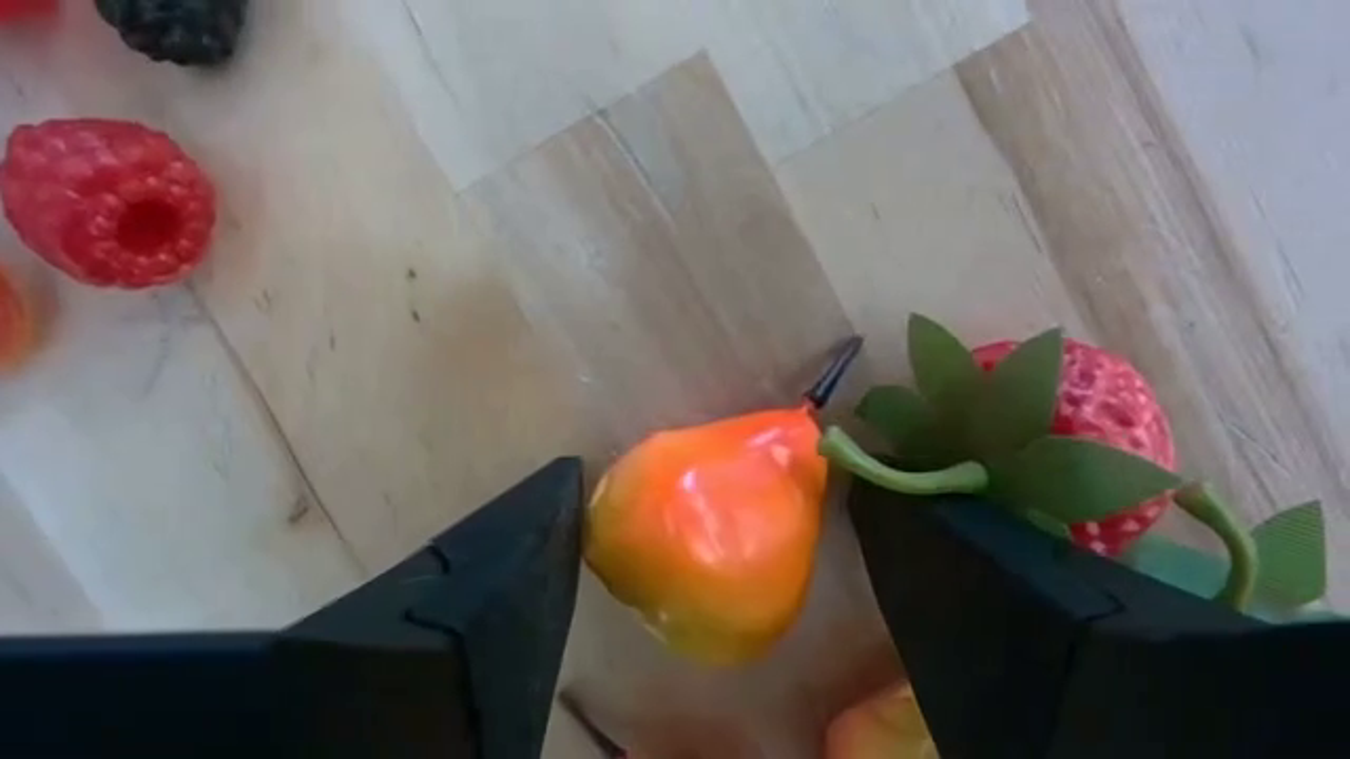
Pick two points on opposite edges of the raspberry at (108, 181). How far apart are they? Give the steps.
Actual span ≈ 2.2 cm
Opposite edges: (108, 121), (108, 285)
Apparent span = 285 − 121 = 164 px
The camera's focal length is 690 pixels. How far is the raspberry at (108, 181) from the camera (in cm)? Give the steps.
Distance from the camera = focal length × actual span / apparent span = 690 × 2.2 / 164 = 9.3 cm
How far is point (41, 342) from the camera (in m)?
0.109
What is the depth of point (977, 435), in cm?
8.8
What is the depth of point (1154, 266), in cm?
10.5
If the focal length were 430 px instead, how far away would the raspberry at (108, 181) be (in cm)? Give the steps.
Distance from the camera = focal length × actual span / apparent span = 430 × 2.2 / 164 = 5.8 cm
